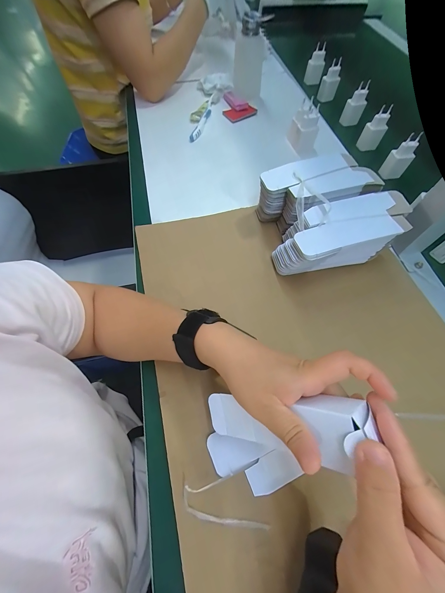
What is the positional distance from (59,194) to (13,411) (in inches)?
26.94

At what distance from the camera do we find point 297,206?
32.2 cm

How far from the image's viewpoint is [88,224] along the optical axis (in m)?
0.74

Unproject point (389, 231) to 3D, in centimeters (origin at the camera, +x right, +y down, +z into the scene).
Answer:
(21.1, -8.2, 30.2)

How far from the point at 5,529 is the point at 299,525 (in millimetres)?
240

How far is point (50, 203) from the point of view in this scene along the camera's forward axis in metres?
0.66

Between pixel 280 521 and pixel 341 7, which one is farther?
pixel 341 7

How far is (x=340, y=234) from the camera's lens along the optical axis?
0.30m

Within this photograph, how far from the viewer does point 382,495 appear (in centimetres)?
12.9

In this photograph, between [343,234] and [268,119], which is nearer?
[343,234]

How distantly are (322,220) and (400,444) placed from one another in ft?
0.84

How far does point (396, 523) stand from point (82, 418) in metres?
0.22

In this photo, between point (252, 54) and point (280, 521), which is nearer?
point (280, 521)

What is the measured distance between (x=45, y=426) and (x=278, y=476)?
221 millimetres

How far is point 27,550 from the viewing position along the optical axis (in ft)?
0.45

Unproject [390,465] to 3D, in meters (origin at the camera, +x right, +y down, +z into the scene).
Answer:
(0.094, 0.095, 0.134)

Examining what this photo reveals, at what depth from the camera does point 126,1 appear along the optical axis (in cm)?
46.9

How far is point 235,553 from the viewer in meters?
0.22

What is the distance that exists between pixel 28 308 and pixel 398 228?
0.41 meters

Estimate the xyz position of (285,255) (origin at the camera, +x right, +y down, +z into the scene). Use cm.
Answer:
(8.6, -5.6, 32.6)

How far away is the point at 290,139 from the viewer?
50.2 cm

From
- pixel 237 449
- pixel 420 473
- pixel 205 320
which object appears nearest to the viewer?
pixel 420 473

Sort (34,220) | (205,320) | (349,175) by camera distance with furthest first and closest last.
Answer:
(34,220), (349,175), (205,320)
